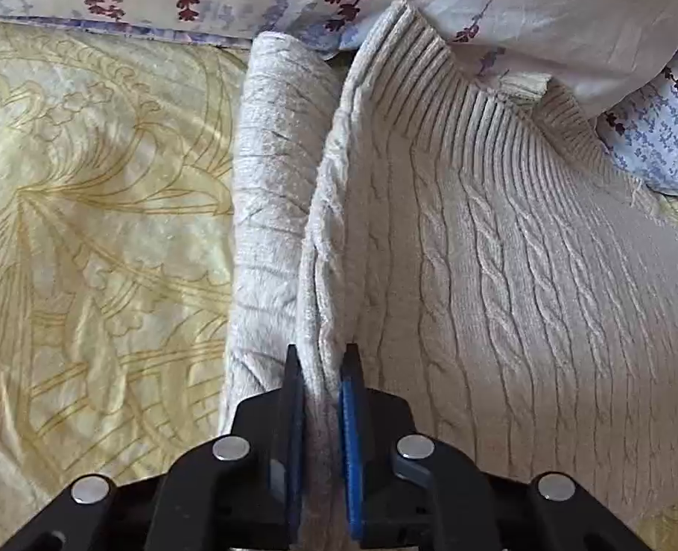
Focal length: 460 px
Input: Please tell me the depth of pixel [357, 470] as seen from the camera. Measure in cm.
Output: 7.7 centimeters.
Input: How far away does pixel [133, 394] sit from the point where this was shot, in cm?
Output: 12.1 centimeters.
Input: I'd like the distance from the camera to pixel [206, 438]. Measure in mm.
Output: 125 millimeters.
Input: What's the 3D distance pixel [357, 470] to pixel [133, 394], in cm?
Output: 7.7 centimeters.
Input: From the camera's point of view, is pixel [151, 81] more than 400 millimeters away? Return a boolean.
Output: False
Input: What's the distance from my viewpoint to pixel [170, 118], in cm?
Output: 16.5 centimeters.
